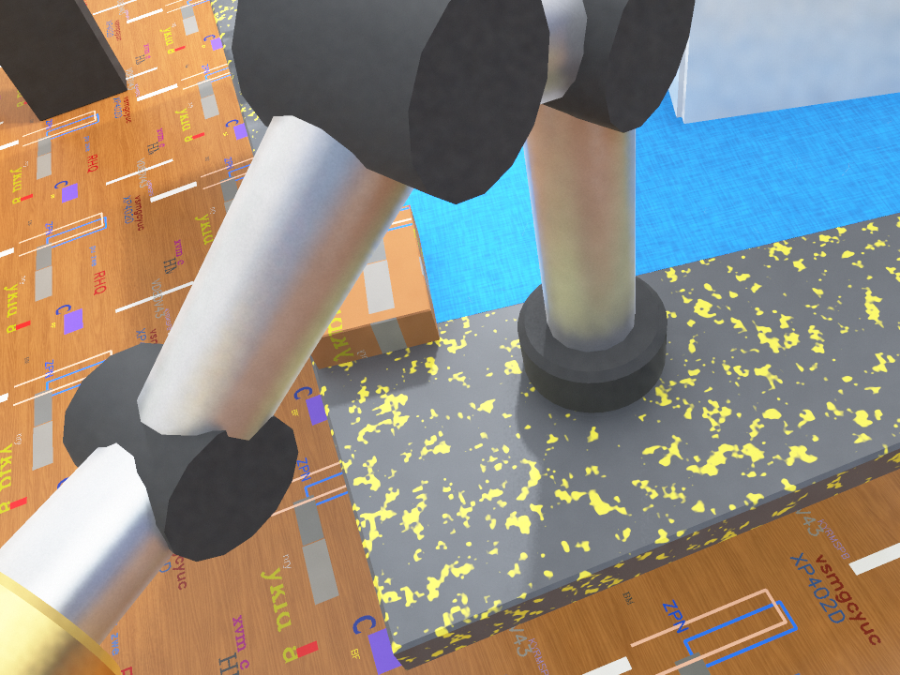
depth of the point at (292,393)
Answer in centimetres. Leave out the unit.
122.1
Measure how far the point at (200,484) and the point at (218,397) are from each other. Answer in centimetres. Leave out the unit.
3.3
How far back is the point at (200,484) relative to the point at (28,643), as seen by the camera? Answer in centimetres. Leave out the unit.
4.4
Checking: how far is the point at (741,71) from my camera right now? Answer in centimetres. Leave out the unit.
49.3
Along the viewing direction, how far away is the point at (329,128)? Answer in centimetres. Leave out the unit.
19.8
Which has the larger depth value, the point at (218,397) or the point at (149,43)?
point at (149,43)
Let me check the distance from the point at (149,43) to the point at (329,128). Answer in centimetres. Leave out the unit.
201.3
